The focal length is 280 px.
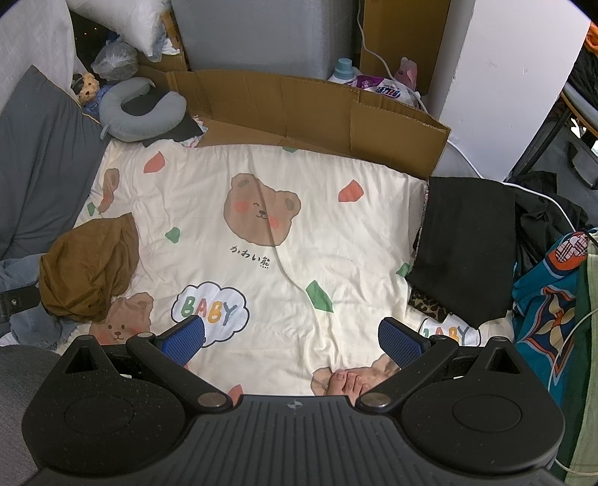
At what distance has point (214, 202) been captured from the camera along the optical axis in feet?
2.329

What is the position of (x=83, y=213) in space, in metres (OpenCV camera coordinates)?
(-0.714, -0.131, 0.739)

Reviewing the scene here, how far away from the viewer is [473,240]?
52.1 cm

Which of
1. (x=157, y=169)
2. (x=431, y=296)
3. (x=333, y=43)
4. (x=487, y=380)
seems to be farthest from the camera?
(x=157, y=169)

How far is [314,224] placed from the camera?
0.657 meters

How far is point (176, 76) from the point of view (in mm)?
731

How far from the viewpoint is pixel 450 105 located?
48.9cm

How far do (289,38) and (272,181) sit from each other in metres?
0.406

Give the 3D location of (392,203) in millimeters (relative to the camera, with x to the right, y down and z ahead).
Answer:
(250, -122, 652)

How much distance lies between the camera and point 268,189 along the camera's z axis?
0.710 meters

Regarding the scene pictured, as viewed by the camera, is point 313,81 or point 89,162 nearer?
point 313,81

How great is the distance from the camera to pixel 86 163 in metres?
0.686

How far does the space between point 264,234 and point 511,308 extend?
624mm

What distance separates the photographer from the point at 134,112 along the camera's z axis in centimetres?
71.5

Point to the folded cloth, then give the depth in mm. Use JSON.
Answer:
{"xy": [463, 239], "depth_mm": 522}

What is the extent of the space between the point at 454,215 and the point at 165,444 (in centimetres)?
64.2

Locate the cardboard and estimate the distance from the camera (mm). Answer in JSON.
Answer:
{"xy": [317, 104], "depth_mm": 658}

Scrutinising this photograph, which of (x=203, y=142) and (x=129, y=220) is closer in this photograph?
(x=129, y=220)

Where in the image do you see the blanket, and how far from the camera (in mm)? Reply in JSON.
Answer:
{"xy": [299, 232], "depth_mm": 651}

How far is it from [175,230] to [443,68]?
2.761 feet
